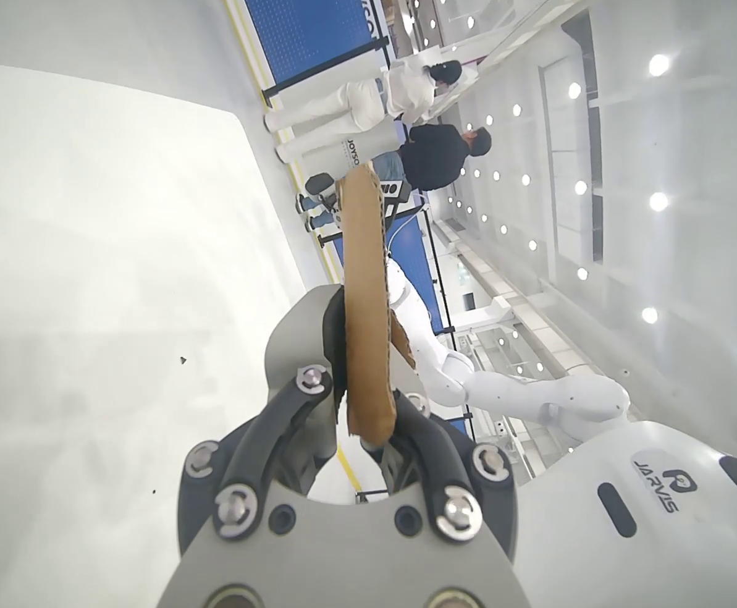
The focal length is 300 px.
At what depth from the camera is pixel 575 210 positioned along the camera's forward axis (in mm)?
4179

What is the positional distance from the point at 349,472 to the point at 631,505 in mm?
2370

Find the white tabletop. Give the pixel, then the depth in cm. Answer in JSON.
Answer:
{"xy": [92, 226], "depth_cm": 23.6}

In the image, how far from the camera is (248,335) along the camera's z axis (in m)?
0.444

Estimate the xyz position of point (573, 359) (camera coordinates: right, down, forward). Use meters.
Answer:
(3.110, 0.837, 4.563)

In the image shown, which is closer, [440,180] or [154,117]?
[154,117]

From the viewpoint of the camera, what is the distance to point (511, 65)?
4431 millimetres

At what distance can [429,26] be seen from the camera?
4583mm

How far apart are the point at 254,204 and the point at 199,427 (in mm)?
430

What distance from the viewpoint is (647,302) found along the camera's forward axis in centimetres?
347.2

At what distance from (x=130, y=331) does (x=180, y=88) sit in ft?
5.889

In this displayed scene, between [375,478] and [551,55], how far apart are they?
18.009ft

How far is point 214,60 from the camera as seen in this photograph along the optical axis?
1.853 m

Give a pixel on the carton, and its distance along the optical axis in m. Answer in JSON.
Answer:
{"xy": [366, 272], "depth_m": 0.106}

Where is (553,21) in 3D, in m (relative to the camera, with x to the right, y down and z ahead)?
(2.251, -3.425, 3.483)

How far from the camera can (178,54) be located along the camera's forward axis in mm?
1458

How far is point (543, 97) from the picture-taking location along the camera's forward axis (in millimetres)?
4072

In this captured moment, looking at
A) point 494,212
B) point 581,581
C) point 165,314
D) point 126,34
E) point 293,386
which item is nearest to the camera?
point 293,386
